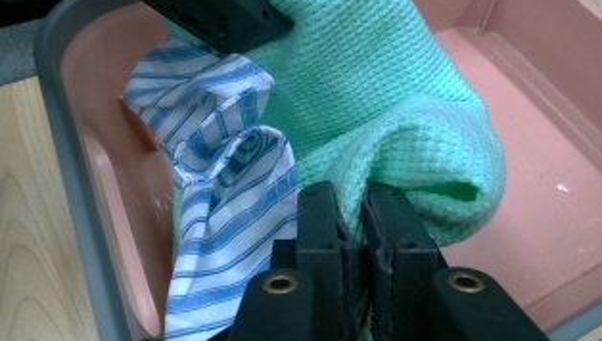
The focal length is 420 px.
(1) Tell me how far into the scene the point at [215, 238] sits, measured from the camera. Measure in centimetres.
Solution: 10.0
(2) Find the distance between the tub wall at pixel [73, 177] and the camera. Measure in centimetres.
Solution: 12.9
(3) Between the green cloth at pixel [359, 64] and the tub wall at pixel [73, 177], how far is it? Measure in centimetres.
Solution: 9.4
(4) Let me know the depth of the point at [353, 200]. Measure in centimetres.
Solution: 9.0
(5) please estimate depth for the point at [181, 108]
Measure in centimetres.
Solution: 11.5
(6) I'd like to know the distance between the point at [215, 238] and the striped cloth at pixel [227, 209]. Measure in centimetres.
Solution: 0.8
